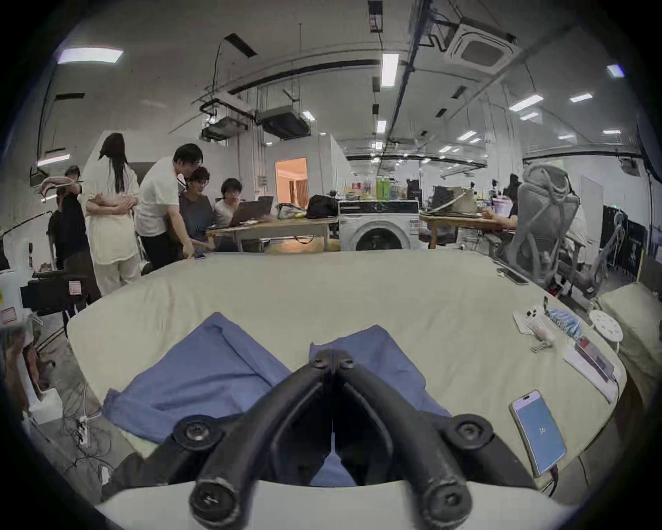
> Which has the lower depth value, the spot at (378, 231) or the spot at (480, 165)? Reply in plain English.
the spot at (378, 231)
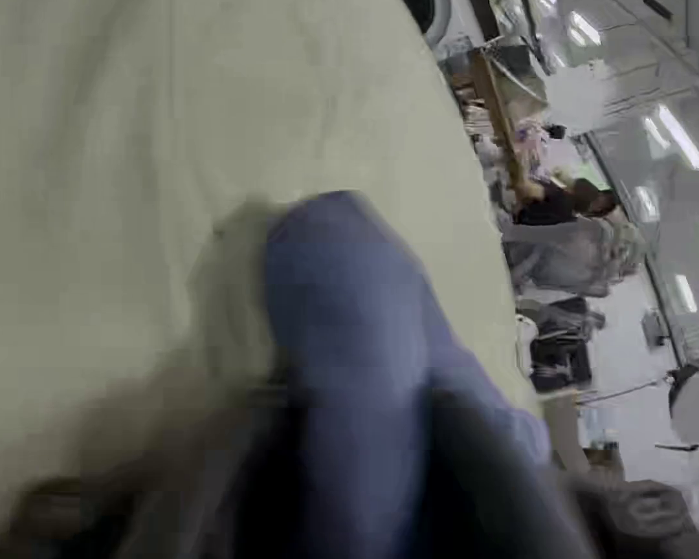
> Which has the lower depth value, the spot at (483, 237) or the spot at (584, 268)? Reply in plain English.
the spot at (483, 237)
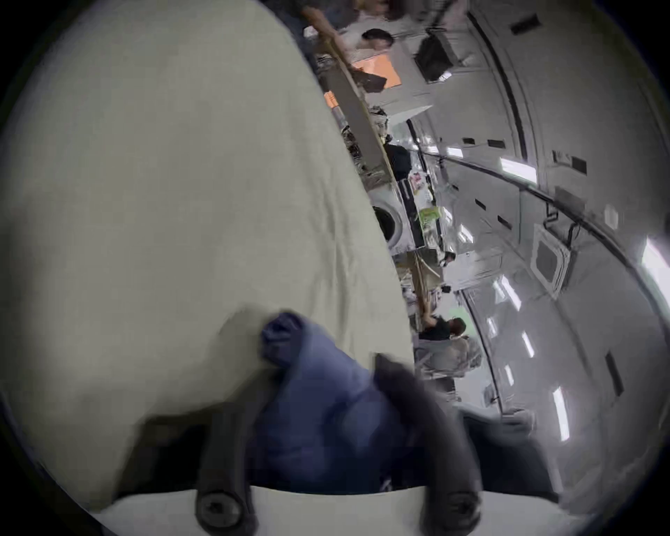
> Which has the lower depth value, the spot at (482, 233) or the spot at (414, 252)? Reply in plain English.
the spot at (414, 252)
